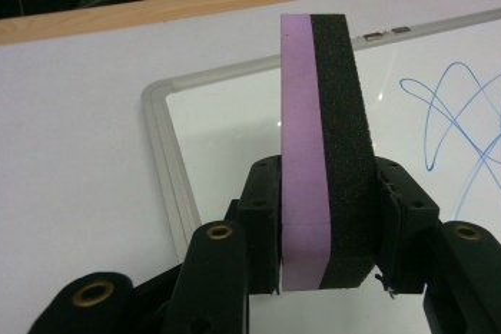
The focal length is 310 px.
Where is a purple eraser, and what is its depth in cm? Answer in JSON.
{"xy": [307, 212], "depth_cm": 8.6}
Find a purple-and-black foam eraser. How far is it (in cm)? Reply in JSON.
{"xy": [331, 231], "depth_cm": 8.4}
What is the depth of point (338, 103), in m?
0.10
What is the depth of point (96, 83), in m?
0.26
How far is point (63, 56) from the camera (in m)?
0.28
